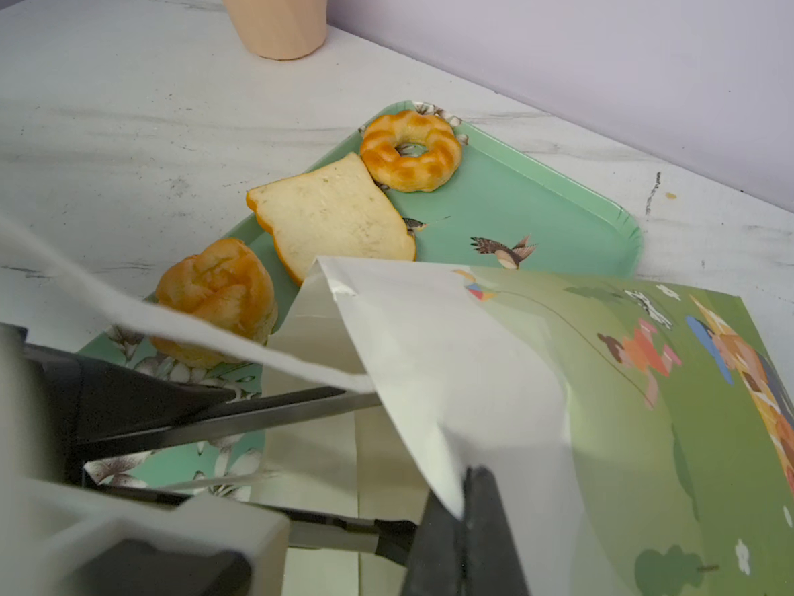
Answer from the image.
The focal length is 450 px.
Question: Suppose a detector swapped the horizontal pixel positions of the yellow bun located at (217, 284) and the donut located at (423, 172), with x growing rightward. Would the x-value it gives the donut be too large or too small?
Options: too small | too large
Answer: too small

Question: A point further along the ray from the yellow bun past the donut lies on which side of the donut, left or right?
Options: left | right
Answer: right

